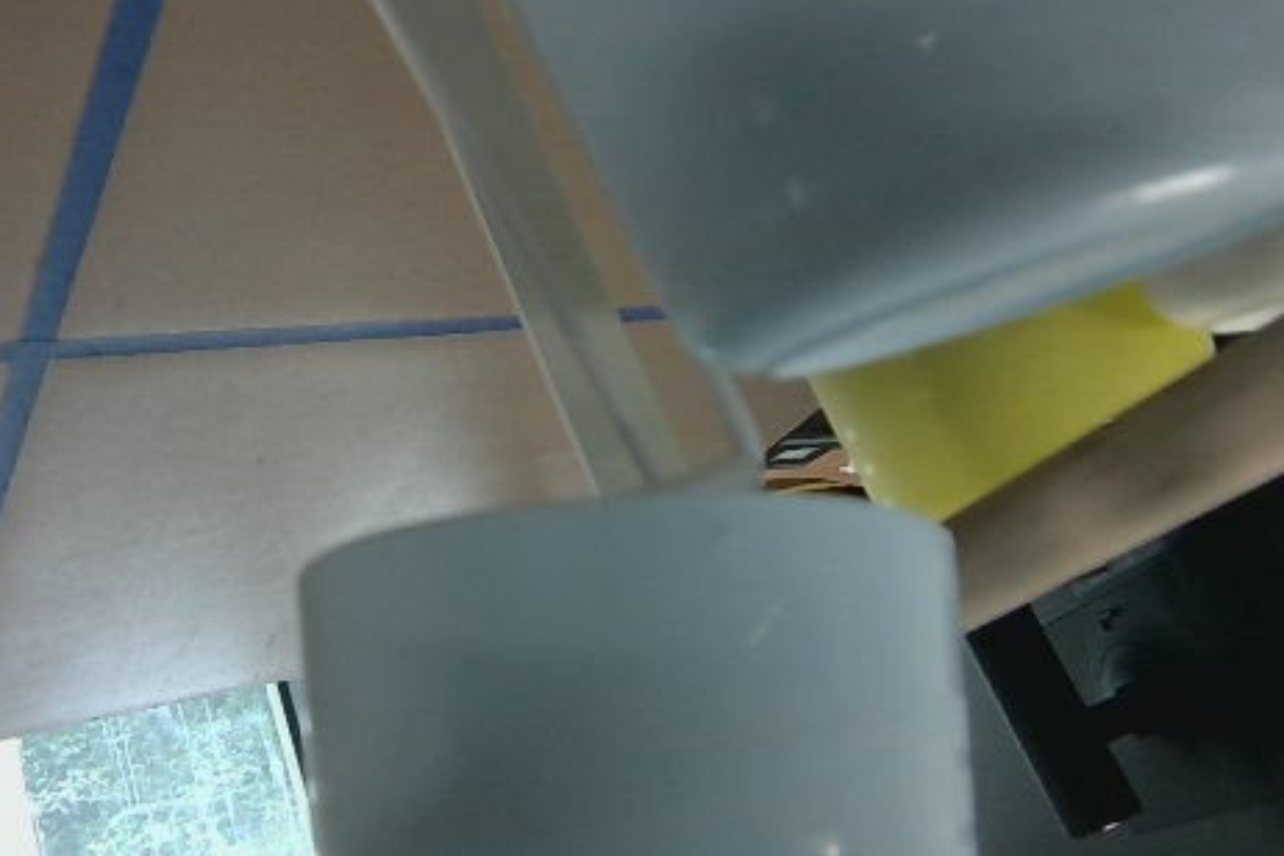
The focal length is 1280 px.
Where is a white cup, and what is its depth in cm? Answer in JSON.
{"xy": [635, 749], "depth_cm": 9.0}
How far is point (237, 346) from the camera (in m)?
0.397
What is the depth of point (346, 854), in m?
0.103
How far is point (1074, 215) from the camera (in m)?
0.083
